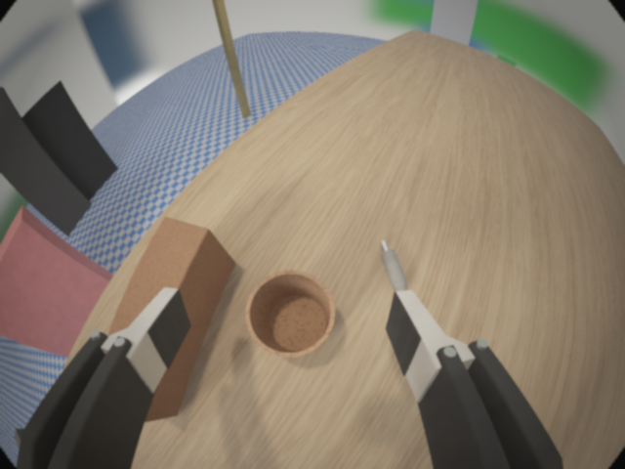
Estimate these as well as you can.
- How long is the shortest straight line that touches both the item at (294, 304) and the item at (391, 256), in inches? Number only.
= 2.0
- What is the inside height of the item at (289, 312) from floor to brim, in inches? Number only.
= 1.4
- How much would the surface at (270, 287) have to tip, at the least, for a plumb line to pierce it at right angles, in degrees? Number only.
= 87
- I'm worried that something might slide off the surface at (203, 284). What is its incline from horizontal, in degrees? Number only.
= 90
